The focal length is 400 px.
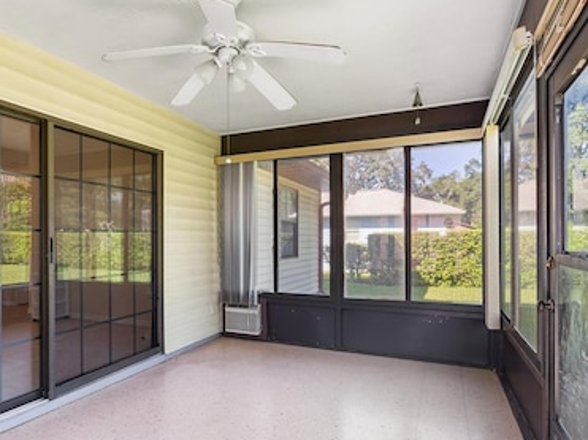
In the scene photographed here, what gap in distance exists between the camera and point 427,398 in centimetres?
329

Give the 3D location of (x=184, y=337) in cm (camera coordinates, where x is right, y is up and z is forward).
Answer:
(-127, -137, 448)

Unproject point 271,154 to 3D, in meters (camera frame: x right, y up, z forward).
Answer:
(-0.29, 0.77, 4.91)

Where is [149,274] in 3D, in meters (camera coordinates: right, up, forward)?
(-1.53, -0.59, 4.13)

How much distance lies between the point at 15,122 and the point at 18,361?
1.76 metres

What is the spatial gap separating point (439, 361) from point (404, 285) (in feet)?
2.76

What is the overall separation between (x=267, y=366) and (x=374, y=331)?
1281 millimetres

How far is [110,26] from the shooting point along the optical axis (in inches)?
103

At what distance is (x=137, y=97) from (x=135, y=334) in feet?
7.68

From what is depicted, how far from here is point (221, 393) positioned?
3284mm

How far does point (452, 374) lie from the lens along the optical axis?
387 centimetres

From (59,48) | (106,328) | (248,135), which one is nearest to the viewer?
(59,48)

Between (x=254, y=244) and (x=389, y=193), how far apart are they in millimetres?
1672

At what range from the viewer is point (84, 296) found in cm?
336

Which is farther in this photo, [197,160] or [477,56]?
[197,160]

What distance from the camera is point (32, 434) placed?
8.17 ft

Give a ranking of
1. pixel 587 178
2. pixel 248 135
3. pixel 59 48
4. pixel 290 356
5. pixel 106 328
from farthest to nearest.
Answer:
pixel 248 135 > pixel 290 356 > pixel 106 328 > pixel 59 48 > pixel 587 178

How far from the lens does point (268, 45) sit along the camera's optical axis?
2264 mm

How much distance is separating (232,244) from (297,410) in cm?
244

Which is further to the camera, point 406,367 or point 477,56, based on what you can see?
point 406,367

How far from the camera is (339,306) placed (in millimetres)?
4663

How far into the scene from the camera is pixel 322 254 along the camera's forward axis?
15.9 feet
